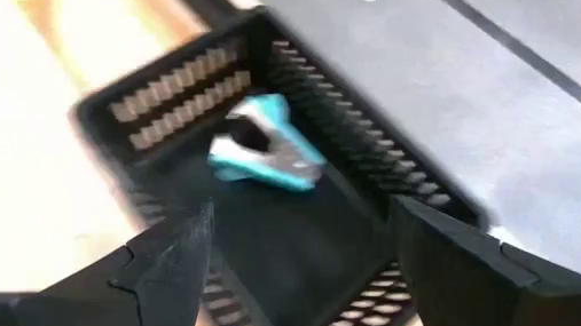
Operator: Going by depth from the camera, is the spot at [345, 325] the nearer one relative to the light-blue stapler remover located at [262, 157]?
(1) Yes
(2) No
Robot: (1)
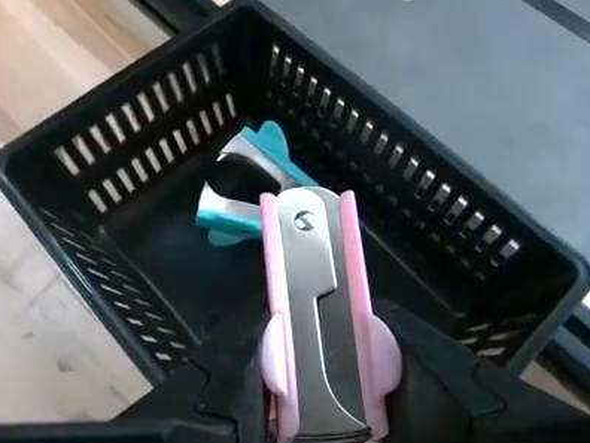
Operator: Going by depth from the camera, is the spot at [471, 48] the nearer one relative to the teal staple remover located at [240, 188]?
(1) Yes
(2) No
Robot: (2)
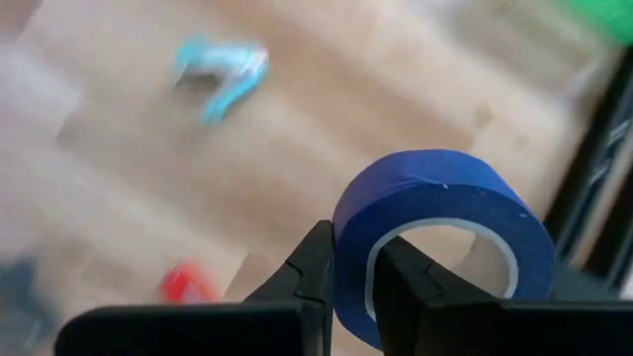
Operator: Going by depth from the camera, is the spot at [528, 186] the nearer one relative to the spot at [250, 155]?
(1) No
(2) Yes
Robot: (1)
